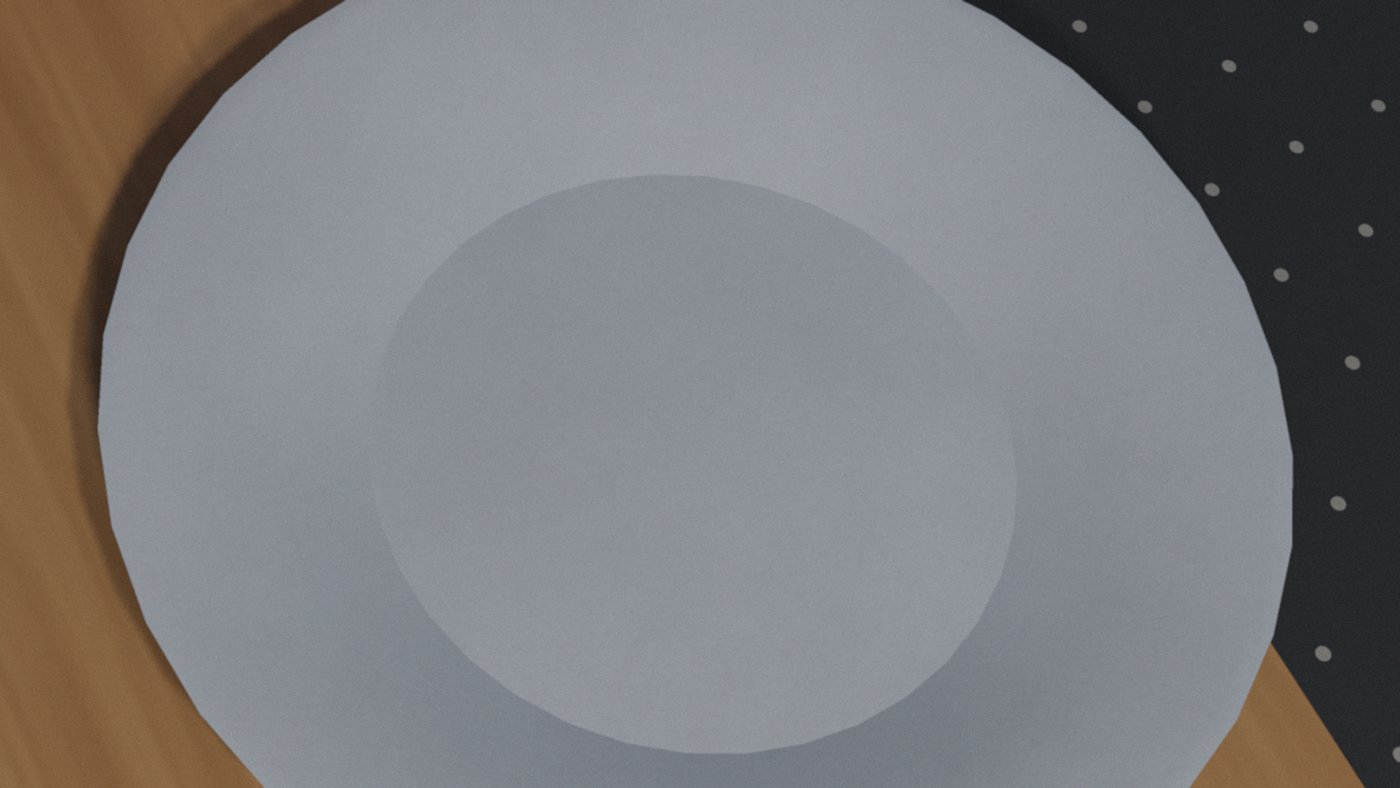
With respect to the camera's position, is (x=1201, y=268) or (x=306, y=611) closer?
(x=306, y=611)

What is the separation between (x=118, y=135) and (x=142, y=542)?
79 millimetres

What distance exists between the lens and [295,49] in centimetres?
39.1

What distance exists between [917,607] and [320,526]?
0.275 feet

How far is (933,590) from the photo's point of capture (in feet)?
1.25

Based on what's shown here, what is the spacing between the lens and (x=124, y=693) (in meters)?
0.36

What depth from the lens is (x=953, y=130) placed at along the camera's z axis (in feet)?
1.34

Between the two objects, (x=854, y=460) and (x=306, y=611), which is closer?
(x=306, y=611)

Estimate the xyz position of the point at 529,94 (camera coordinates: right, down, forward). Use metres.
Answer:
(-0.026, -0.045, 0.404)

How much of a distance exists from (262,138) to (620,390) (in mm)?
63

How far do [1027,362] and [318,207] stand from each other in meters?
0.11

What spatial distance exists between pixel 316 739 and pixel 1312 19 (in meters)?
0.21

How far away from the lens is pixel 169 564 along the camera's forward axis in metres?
0.35

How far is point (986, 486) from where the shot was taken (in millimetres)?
390

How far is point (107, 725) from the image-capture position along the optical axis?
357mm

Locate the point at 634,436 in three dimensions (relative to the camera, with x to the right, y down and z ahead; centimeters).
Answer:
(-0.9, 0.6, 38.5)

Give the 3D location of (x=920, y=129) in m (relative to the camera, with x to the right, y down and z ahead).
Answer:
(0.034, -0.040, 0.410)

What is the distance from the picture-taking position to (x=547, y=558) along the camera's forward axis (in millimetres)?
374

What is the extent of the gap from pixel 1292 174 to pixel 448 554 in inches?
6.05

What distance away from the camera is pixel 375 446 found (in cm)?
37.8
